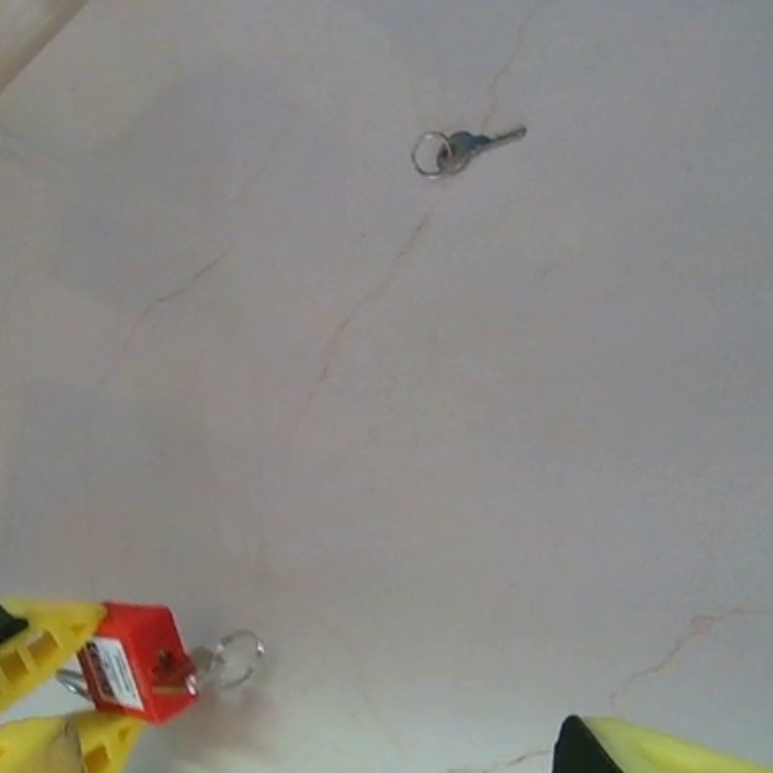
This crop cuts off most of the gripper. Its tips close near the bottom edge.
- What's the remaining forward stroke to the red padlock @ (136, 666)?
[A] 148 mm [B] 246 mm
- [A] 148 mm
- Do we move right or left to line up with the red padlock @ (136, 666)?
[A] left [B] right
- [A] left
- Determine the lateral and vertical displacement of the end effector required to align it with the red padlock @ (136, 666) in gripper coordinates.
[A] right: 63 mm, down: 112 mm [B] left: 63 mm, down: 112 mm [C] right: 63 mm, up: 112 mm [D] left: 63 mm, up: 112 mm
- [B] left: 63 mm, down: 112 mm
